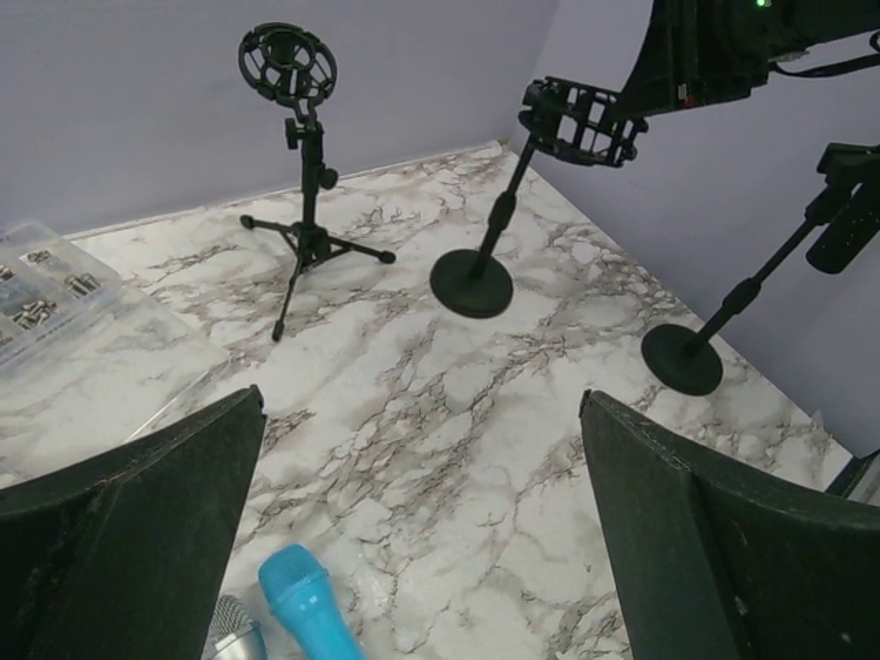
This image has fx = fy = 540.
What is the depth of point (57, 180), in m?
0.562
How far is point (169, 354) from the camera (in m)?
0.543
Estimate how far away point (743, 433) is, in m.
0.658
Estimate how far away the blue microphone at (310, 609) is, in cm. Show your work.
Real span ≈ 4.0 cm
Edge pixels: (281, 622), (334, 599)
Apparent span = √((334 − 281)² + (622 − 599)²) = 58 px
Distance = focal length × real span / apparent span = 540 × 4.0 / 58 = 37.2 cm
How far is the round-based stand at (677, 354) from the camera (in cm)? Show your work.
Real span ≈ 10.6 cm
Edge pixels: (653, 330), (713, 390)
Apparent span = √((713 − 653)² + (390 − 330)²) = 85 px
Distance = focal length × real span / apparent span = 540 × 10.6 / 85 = 67.3 cm
